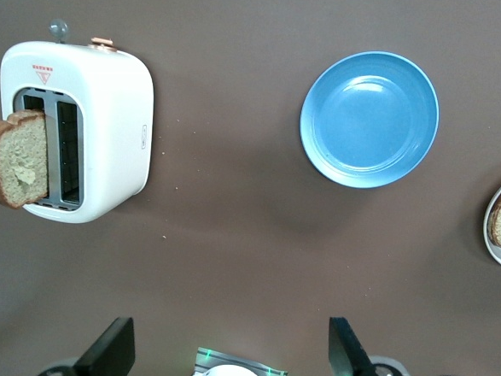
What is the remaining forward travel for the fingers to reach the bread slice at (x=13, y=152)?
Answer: around 210mm
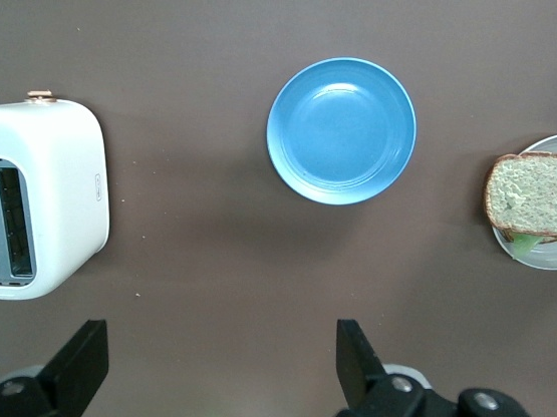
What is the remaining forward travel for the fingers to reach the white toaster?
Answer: around 249mm
